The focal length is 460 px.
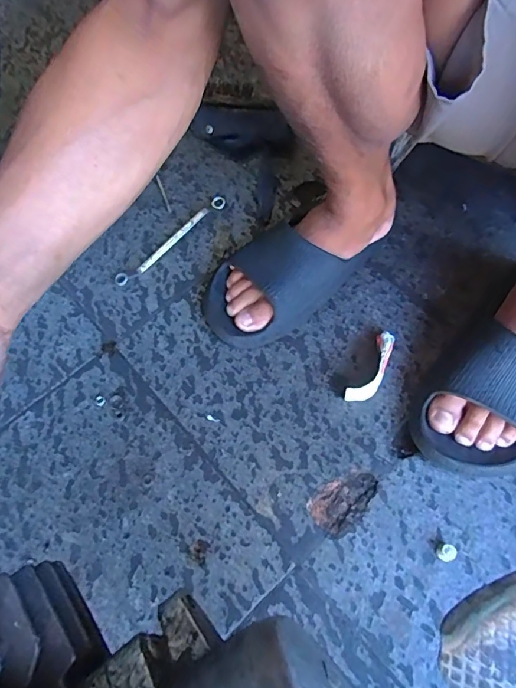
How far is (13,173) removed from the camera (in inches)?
10.74

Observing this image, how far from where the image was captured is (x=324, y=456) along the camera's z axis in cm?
46.6

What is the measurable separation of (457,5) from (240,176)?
40.7 centimetres

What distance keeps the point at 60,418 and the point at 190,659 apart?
361mm

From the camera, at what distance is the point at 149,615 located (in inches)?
15.92

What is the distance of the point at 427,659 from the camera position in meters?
0.395

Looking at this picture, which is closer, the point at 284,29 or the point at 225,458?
the point at 284,29

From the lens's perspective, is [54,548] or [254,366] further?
[254,366]

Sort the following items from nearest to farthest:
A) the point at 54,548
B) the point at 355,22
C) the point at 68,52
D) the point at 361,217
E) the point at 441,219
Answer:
1. the point at 355,22
2. the point at 68,52
3. the point at 54,548
4. the point at 361,217
5. the point at 441,219

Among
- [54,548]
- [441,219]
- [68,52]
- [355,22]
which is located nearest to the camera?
[355,22]

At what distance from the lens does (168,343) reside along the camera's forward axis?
521 millimetres

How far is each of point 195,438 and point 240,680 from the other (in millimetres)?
335

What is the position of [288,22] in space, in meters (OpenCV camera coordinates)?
(0.016, -0.172, 0.240)

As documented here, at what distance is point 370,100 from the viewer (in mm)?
284

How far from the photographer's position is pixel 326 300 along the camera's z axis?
0.544m

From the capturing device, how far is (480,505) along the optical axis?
0.448 meters

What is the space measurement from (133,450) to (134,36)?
361 millimetres

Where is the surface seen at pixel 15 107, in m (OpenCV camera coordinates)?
(-0.398, -0.388, 0.718)

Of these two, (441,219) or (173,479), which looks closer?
(173,479)

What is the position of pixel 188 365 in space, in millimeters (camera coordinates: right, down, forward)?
(-79, 24, 510)

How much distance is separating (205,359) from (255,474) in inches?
5.39

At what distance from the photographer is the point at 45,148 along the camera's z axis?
0.276 meters

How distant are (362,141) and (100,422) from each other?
1.198 feet
